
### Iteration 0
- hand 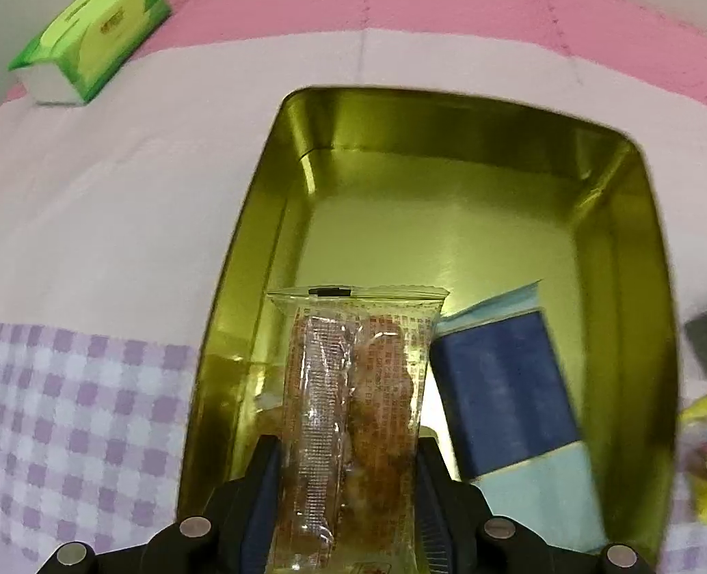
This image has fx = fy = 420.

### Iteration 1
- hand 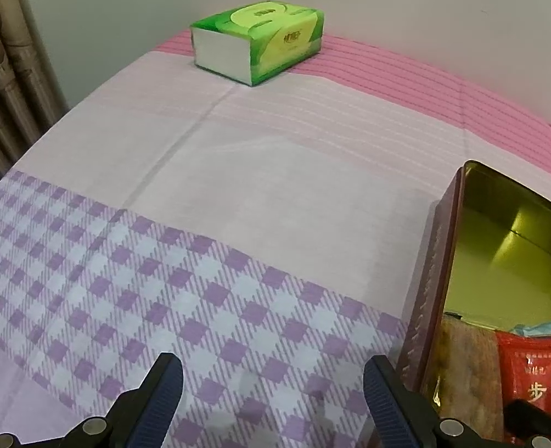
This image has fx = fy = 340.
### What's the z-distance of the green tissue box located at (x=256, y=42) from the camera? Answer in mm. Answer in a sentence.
The scene depth at the green tissue box located at (x=256, y=42) is 303 mm.

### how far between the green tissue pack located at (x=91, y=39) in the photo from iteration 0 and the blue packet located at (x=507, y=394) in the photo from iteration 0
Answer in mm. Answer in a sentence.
distance from the green tissue pack located at (x=91, y=39) in the photo from iteration 0 to the blue packet located at (x=507, y=394) in the photo from iteration 0 is roughly 382 mm

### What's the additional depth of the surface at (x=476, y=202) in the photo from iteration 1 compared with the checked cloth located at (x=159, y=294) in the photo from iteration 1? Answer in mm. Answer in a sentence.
The surface at (x=476, y=202) in the photo from iteration 1 is more remote from the camera than the checked cloth located at (x=159, y=294) in the photo from iteration 1 by 43 mm.

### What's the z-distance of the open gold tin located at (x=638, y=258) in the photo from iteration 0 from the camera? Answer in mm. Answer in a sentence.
From the lens, the open gold tin located at (x=638, y=258) in the photo from iteration 0 is about 159 mm away.

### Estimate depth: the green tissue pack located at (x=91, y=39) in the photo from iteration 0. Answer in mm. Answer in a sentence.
The camera is separated from the green tissue pack located at (x=91, y=39) in the photo from iteration 0 by 252 mm.

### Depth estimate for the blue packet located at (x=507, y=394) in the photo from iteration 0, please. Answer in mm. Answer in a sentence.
The picture puts the blue packet located at (x=507, y=394) in the photo from iteration 0 at a depth of 153 mm.

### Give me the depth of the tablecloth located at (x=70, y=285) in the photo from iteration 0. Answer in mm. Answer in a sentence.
The camera is separated from the tablecloth located at (x=70, y=285) in the photo from iteration 0 by 208 mm.

